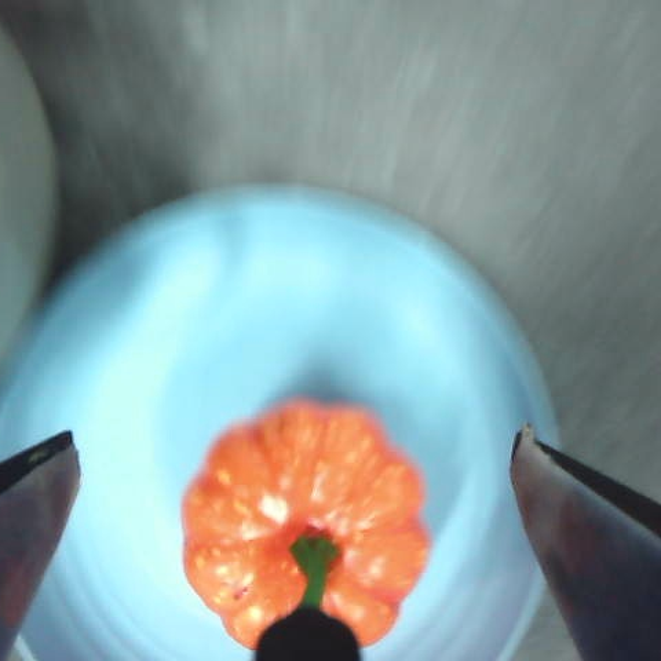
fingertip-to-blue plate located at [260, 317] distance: 125 mm
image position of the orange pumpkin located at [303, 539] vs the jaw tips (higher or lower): Lower
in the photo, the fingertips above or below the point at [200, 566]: Above
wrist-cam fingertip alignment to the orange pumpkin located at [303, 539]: Right 2 mm and down 51 mm
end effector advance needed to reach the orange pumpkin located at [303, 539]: 32 mm
